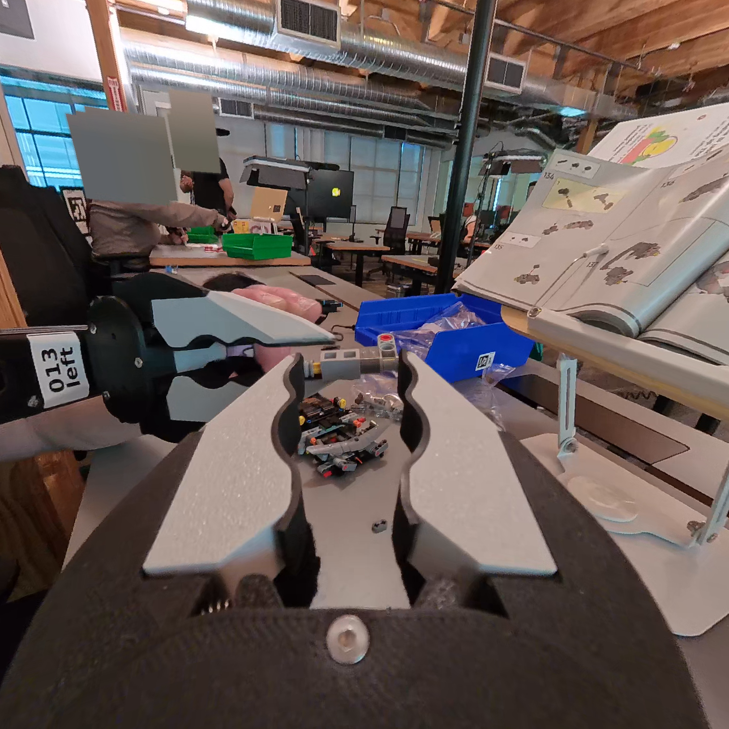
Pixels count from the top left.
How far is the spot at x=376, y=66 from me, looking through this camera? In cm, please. The camera is 457.2 centimeters from the spot at x=376, y=66.
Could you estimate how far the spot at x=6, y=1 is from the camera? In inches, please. I'd estimate 161.9 inches.
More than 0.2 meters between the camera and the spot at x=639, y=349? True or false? true
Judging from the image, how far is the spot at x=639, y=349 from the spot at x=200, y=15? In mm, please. ~5042 millimeters
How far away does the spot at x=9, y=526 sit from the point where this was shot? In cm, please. Estimated at 53.0 centimeters.
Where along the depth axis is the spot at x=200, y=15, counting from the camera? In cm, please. 364.5 centimeters, roughly.
